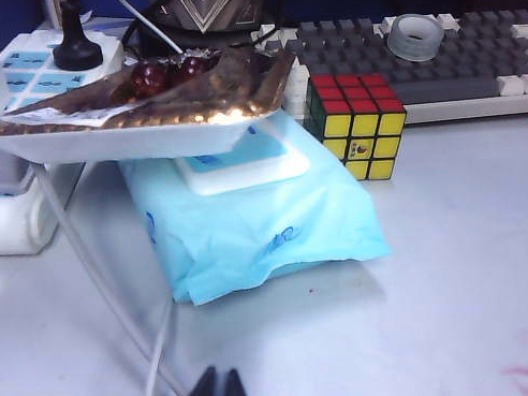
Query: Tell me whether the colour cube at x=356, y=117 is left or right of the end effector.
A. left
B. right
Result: B.
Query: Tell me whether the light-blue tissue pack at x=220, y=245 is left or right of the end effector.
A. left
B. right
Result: A.
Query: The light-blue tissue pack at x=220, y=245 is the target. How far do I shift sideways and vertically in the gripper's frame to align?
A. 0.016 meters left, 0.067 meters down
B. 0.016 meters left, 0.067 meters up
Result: A.
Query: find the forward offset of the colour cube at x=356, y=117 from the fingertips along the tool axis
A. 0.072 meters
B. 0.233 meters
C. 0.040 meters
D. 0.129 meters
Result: B.
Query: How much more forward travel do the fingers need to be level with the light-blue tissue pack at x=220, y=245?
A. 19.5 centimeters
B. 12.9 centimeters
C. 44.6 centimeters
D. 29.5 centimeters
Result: B.
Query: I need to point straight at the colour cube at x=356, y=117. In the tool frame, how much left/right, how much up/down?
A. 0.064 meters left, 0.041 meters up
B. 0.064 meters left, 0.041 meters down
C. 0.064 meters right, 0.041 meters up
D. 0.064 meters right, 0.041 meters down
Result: D.
